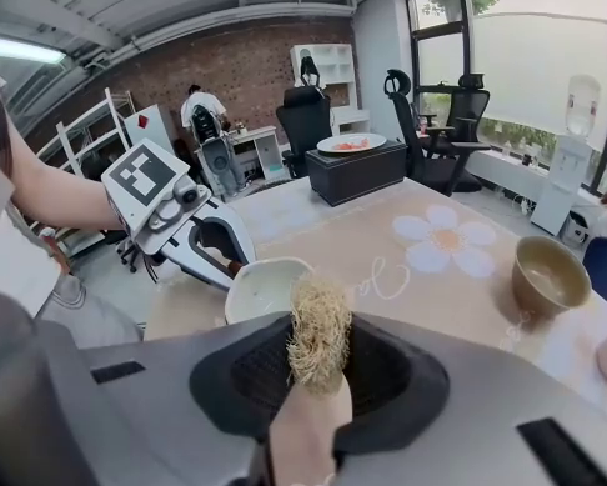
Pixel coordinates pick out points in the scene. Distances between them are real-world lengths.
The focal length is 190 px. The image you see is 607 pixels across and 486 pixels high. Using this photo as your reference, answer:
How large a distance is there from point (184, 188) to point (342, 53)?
3.68m

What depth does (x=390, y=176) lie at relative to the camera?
38.5 centimetres

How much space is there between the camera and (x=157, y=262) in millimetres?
197

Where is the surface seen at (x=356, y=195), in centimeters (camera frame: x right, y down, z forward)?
(11.4, -10.1, 38.6)

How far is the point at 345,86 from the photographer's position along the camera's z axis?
257.0 centimetres

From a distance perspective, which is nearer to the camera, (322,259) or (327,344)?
(327,344)

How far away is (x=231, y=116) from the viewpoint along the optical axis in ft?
8.17

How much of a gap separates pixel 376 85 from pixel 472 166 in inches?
78.78

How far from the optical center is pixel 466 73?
1210mm

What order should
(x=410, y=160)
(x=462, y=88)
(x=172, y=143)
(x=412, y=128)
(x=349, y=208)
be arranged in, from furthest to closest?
(x=172, y=143), (x=462, y=88), (x=410, y=160), (x=412, y=128), (x=349, y=208)

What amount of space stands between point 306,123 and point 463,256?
1.71 metres

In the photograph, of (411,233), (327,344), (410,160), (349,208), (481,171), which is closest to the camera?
(327,344)

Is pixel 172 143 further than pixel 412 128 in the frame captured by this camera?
Yes

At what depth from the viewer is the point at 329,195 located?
378 millimetres

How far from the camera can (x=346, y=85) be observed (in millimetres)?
2562

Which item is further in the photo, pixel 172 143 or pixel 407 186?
pixel 172 143

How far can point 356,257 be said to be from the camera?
0.884 feet

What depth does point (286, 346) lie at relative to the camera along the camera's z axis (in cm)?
9.0

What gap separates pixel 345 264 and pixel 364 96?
366.8cm

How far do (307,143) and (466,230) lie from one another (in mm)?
1625

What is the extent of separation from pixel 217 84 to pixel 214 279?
3.29 m

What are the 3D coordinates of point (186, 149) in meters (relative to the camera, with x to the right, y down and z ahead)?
(-1.812, -1.365, 2.451)

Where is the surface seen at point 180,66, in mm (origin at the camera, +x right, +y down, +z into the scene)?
(-1882, -2448, 1808)
